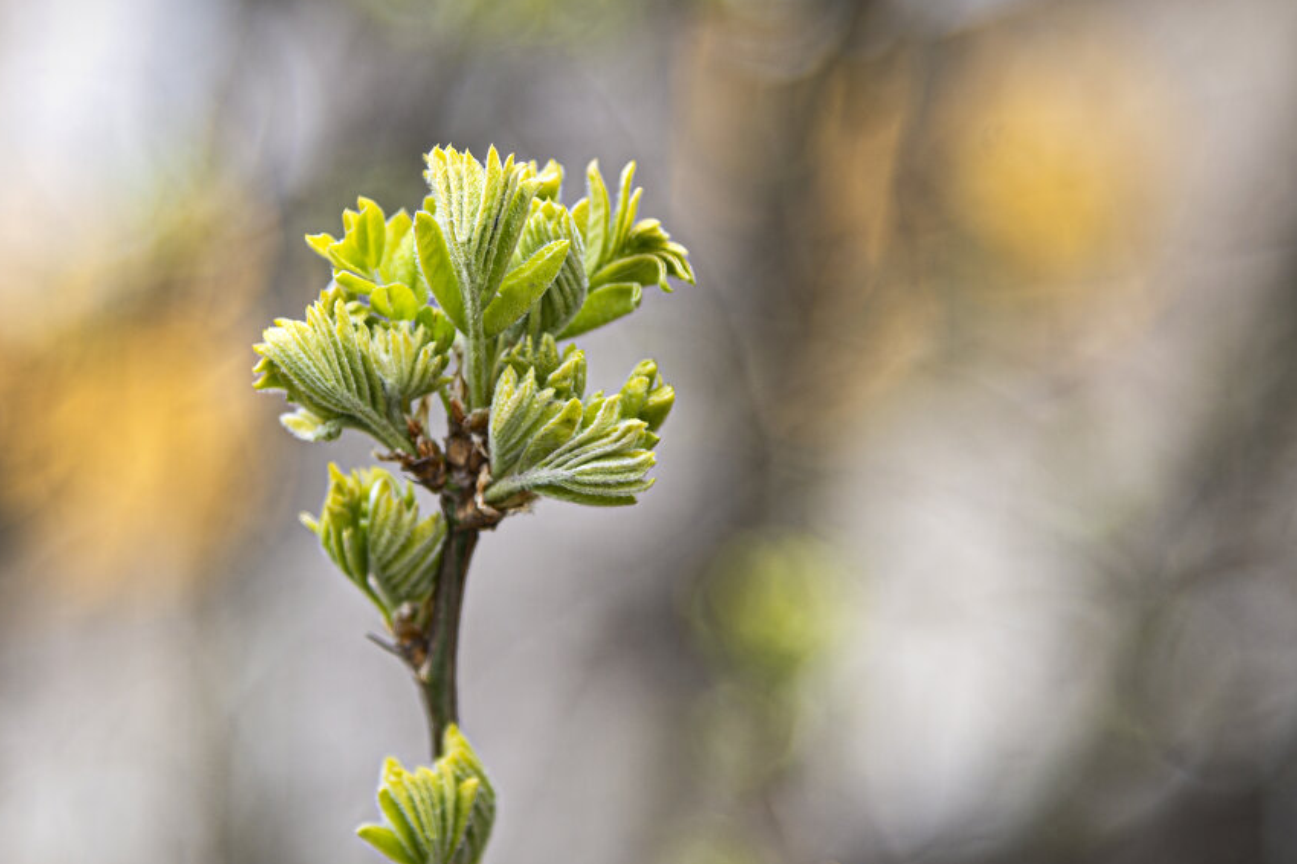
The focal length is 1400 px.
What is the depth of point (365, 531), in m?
0.144
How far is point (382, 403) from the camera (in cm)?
14.0
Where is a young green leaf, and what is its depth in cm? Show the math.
Position in the image: (348, 371)
Endpoints: (258, 362), (440, 382)
Size in pixels = sqrt((440 - 258)^2 + (382 - 362)^2) = 183 px
True size ≈ 1.8 cm
Depth = focal length * true size / size in pixels = 1400 * 1.8 / 183 = 13.8 cm
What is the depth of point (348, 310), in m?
0.142
